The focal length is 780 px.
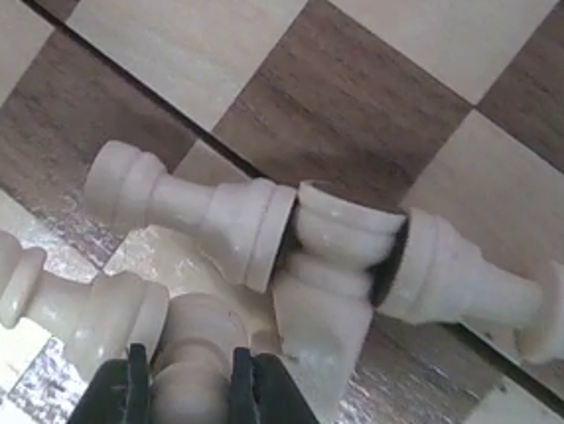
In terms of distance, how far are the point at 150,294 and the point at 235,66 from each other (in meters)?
0.040

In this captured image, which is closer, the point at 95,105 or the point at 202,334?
the point at 202,334

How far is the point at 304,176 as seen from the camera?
5.01 inches

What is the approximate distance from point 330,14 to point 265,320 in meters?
0.051

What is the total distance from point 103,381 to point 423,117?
0.068m

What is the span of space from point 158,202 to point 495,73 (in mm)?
56

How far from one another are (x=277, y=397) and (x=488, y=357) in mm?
60

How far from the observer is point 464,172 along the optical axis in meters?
0.127

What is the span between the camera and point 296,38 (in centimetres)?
12.4

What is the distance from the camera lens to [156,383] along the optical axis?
9.2cm

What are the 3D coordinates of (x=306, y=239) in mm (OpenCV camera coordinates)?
(3, 4, 114)

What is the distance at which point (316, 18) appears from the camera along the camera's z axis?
123 millimetres

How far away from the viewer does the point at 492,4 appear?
0.401ft

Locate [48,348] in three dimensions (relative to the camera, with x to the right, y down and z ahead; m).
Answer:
(-0.041, 0.024, 0.134)

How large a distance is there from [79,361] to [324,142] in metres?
0.051

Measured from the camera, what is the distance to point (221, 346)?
4.12 inches

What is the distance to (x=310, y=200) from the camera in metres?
0.114

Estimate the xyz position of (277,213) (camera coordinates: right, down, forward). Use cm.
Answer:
(-0.1, 0.0, 11.3)

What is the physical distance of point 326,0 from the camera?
0.402 ft

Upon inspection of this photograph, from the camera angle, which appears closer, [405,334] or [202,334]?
[202,334]
